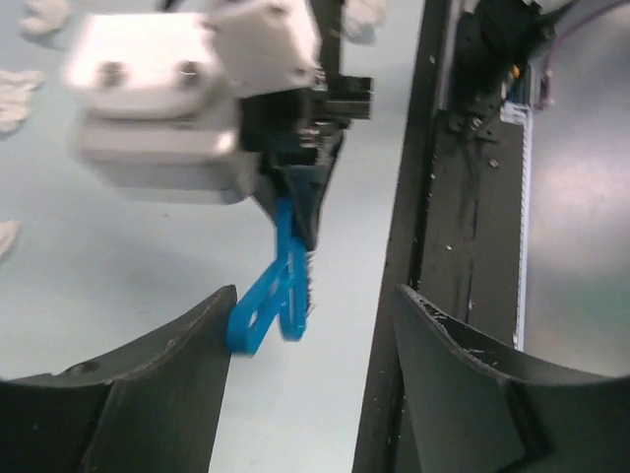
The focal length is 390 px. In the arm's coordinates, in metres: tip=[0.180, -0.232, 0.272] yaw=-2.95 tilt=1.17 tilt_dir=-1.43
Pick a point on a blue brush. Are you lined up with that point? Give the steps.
Blue brush: pixel (281, 286)
Going straight down, the gripper lands at: (299, 310)
Offset right in the image ≈ -0.013 m
Offset up in the image ≈ 0.009 m
Image right, in the arm's axes = (cos(yaw), sin(yaw)) = (cos(-2.95), sin(-2.95)) = (-0.982, -0.190)
Image up, in the arm's axes = (-sin(yaw), cos(yaw)) = (0.190, -0.982)
Move = offset right * image right + offset up * image up = -0.013 * (-0.982, -0.190) + 0.009 * (0.190, -0.982) = (0.014, -0.006) m
Goal = tip + move = (0.180, -0.232) + (0.014, -0.006) = (0.194, -0.238) m
Distance to move = sqrt(0.014^2 + (-0.006)^2) = 0.015 m
Lined up (within 0.02 m)? 0.015 < 0.02, so yes
